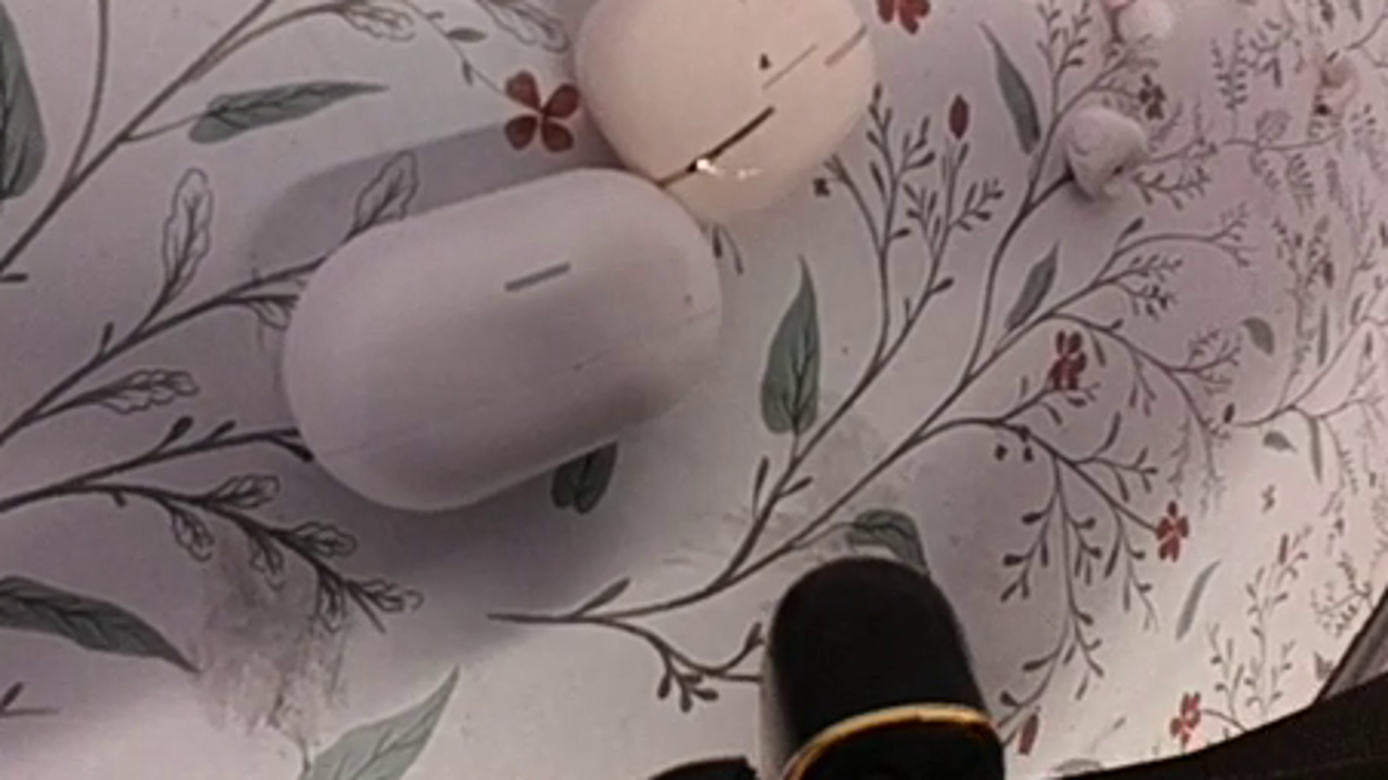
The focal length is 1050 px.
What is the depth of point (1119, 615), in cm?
25.0
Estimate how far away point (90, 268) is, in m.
0.128
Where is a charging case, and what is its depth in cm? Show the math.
Position in the image: (483, 339)
Edge pixels: (447, 209), (559, 462)
Size in the image = sqrt((559 - 447)^2 + (462 - 209)^2) = 277 px
True size: about 3.8 cm
Depth = focal length * true size / size in the image = 1050 * 3.8 / 277 = 14.4 cm
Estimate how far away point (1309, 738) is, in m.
0.148
